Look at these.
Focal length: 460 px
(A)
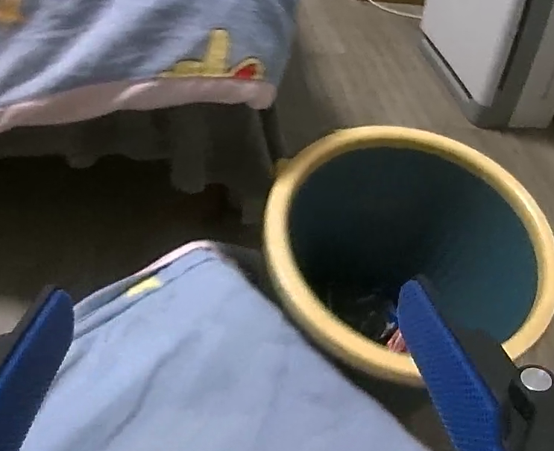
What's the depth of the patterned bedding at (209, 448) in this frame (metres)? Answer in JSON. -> {"answer_m": 0.268}
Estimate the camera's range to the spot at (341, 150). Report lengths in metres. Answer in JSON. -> {"answer_m": 0.428}
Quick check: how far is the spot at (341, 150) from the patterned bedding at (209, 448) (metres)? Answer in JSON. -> {"answer_m": 0.286}
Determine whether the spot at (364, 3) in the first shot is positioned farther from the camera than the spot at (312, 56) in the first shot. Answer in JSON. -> {"answer": true}
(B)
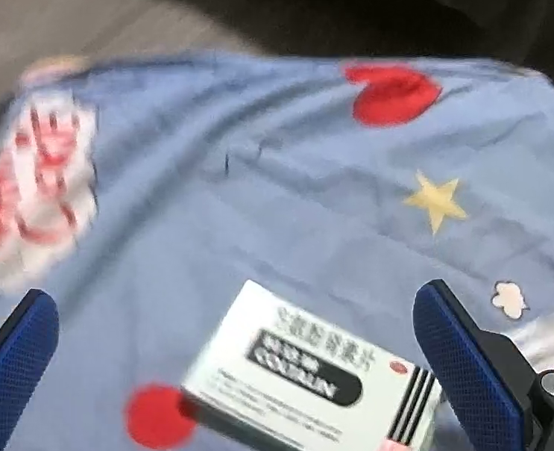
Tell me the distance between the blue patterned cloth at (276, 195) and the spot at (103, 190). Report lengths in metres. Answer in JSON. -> {"answer_m": 0.112}
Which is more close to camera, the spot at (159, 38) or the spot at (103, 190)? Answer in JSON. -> {"answer": "spot at (103, 190)"}
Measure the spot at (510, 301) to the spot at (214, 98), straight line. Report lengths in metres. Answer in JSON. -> {"answer_m": 0.257}
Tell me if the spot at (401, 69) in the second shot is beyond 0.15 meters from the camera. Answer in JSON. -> {"answer": true}
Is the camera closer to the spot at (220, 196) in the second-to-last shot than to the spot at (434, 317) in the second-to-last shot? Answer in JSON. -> {"answer": false}
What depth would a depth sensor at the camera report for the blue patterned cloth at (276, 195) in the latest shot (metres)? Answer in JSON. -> {"answer_m": 0.304}
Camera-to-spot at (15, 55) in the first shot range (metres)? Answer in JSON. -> {"answer_m": 0.378}
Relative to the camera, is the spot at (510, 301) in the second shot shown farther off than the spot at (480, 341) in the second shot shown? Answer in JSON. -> {"answer": true}
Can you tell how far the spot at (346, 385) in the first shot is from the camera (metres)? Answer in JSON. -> {"answer_m": 0.303}
